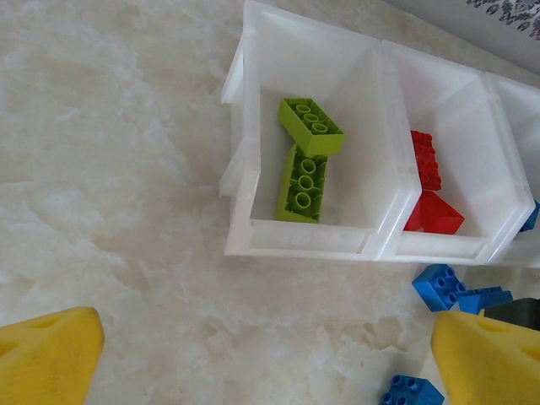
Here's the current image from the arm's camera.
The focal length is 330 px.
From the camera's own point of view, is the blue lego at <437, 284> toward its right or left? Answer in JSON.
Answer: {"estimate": "right"}
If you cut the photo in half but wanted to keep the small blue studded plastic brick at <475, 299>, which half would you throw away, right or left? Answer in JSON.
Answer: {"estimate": "left"}
